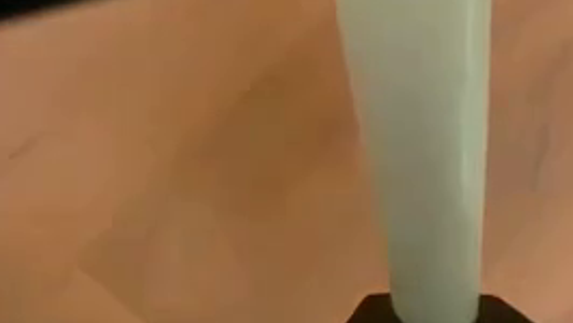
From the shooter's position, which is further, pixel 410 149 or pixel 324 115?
pixel 324 115

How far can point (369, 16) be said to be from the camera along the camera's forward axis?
0.308ft

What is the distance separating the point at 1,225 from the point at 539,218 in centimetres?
9.3

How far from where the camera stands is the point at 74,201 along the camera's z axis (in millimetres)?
119

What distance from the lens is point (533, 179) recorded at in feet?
0.401

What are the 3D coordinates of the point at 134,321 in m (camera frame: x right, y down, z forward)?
(-0.027, 0.029, 0.128)

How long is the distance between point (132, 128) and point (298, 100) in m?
0.026

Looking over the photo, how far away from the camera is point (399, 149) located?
0.316 feet

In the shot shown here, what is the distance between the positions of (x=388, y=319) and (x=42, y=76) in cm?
6.3

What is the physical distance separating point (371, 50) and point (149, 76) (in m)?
0.036

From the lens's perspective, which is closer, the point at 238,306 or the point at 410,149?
the point at 410,149

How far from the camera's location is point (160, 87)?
0.369 ft

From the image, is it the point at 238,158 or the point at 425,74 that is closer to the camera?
the point at 425,74

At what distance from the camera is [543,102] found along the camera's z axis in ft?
0.383

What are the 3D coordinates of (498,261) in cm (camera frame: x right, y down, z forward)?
(4.1, 1.9, 12.9)

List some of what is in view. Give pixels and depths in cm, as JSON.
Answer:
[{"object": "slim pale-yellow utensil", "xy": [421, 97], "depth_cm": 9.4}]

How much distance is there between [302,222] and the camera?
123 millimetres

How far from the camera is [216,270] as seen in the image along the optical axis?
12.5 centimetres
